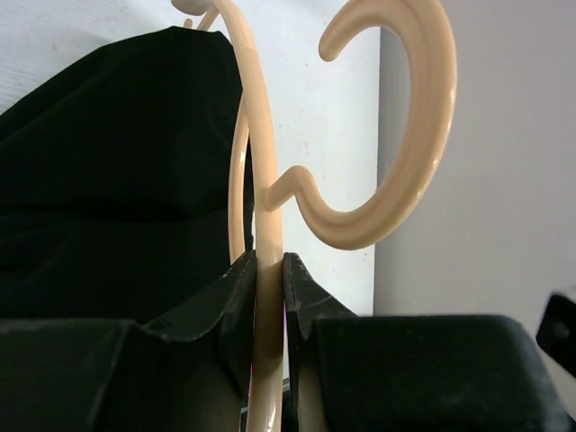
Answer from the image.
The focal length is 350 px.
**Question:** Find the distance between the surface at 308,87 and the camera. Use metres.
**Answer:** 0.542 metres

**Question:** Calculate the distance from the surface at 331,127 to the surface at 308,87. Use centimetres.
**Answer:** 8.0 centimetres

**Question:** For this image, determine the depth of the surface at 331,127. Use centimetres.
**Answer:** 59.1 centimetres

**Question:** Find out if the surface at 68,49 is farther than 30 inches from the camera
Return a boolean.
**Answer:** false

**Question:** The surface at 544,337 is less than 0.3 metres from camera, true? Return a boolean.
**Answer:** true

